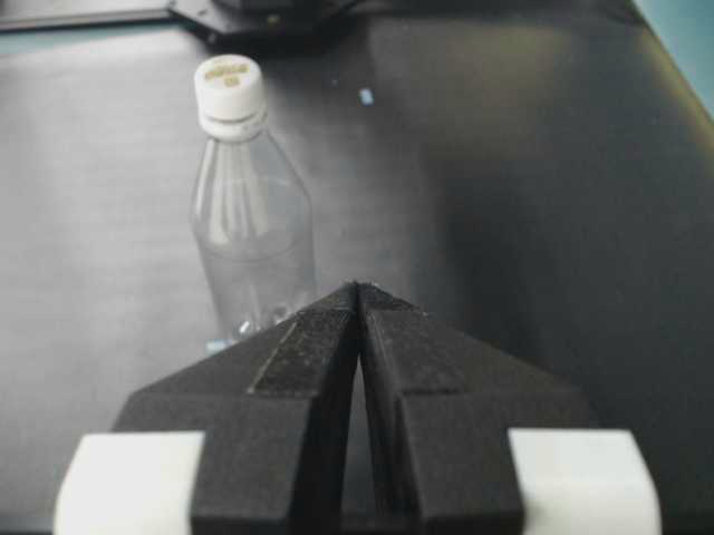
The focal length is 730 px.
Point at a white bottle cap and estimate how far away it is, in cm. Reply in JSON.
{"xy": [227, 80], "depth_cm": 33.7}
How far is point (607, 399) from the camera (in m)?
0.442
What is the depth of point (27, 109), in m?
0.661
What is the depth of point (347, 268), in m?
0.520
